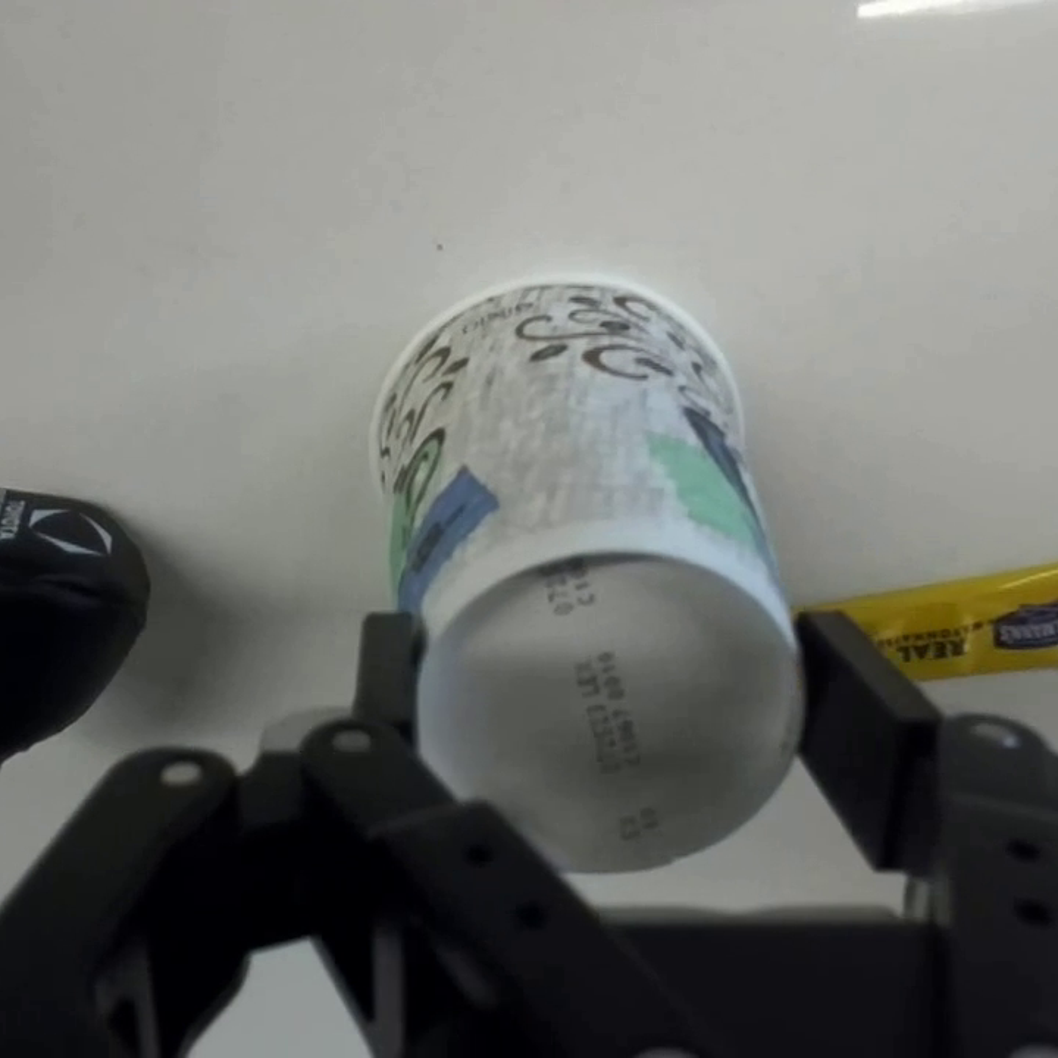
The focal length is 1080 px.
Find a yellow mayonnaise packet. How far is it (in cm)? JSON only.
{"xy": [1002, 617], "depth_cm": 27.1}
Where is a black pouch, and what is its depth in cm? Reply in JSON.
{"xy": [24, 626], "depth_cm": 23.1}
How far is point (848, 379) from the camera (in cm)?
25.1
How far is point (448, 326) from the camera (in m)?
0.245
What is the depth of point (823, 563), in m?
0.273
